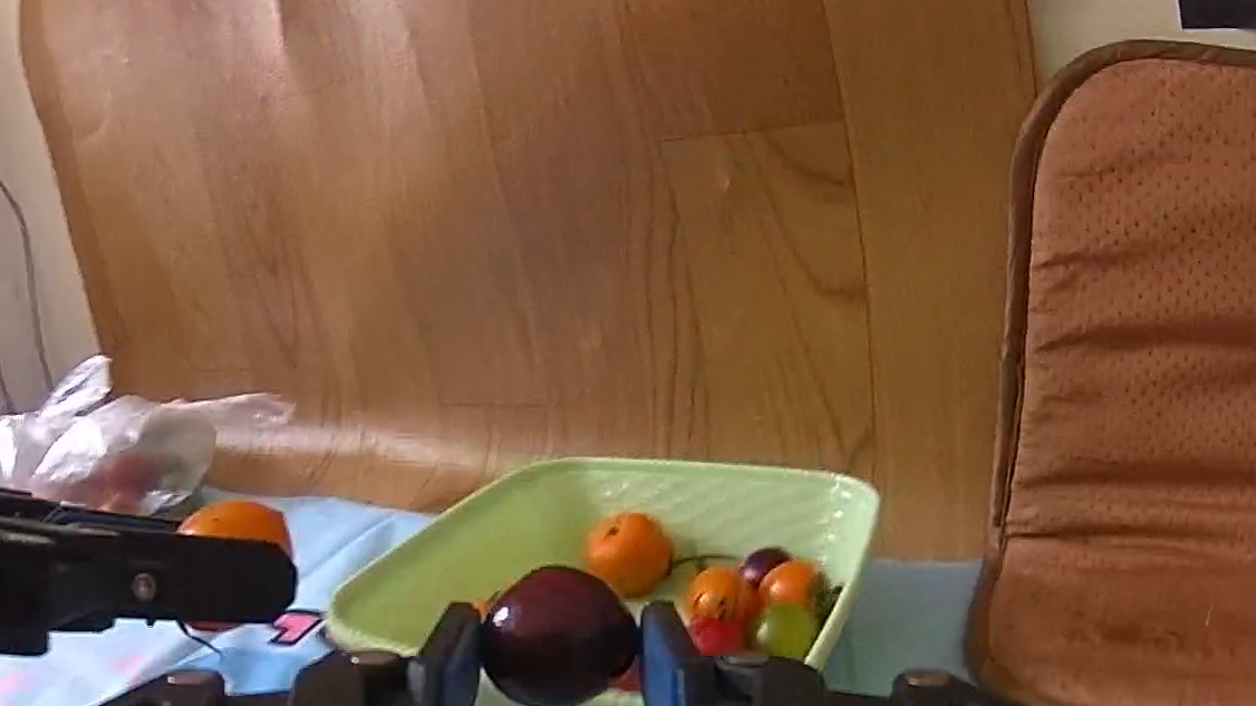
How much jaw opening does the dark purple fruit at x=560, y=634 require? ~1.0 inches
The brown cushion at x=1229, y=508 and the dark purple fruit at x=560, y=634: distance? ~13.4 inches
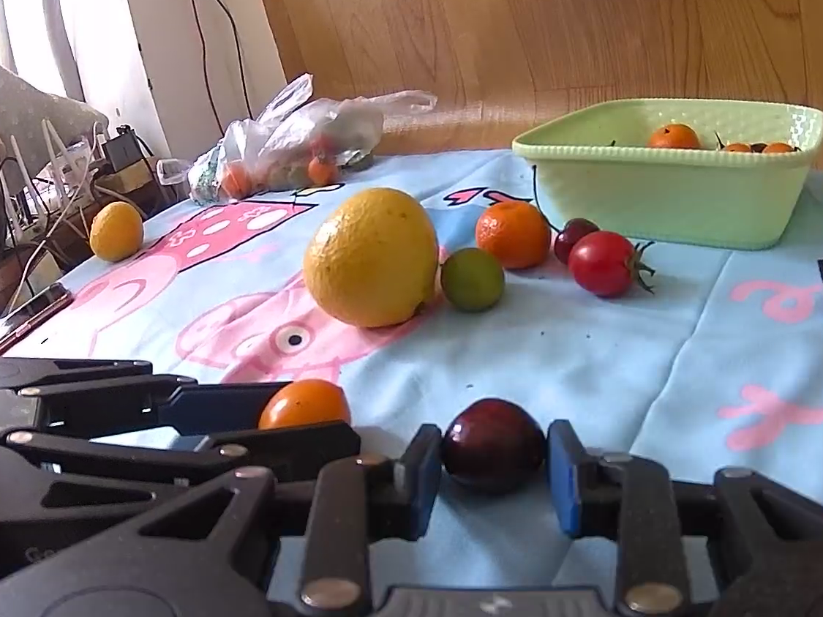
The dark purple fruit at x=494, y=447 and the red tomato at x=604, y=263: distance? ~4.7 inches
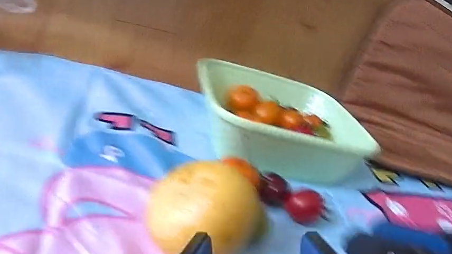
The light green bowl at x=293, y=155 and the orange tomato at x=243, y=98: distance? ~4.9 inches
